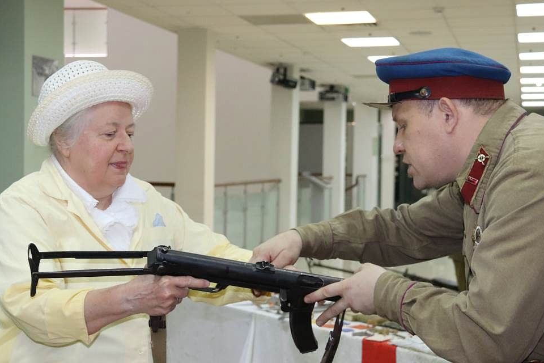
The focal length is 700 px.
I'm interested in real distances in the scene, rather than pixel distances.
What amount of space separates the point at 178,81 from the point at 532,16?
479 cm

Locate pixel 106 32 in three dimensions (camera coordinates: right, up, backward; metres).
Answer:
(-2.78, 2.50, -11.69)

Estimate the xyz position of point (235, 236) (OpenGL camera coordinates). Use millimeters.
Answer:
(-548, -819, -10478)

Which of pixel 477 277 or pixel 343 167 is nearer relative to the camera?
pixel 477 277

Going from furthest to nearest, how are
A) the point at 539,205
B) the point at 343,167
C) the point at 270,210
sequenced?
the point at 343,167 → the point at 270,210 → the point at 539,205

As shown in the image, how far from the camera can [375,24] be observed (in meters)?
9.28

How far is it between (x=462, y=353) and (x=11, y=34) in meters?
4.72

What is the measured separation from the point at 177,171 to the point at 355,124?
1124 cm

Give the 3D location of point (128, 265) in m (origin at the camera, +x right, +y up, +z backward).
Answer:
(-0.42, -0.25, -2.06)

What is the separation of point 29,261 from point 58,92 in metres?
0.56

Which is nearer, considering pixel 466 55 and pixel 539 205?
pixel 539 205

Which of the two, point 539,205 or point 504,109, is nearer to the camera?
point 539,205

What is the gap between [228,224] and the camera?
10336mm

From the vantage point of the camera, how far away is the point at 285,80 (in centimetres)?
1336

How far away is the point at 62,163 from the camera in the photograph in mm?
2088

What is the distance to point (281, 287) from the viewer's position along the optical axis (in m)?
1.78

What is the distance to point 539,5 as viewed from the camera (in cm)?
791

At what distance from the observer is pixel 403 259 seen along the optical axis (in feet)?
7.57

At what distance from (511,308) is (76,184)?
126 cm

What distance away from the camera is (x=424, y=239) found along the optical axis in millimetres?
2268

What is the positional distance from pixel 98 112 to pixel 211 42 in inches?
329

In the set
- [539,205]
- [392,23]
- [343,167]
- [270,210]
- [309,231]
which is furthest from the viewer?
[343,167]

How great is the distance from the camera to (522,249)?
1434mm
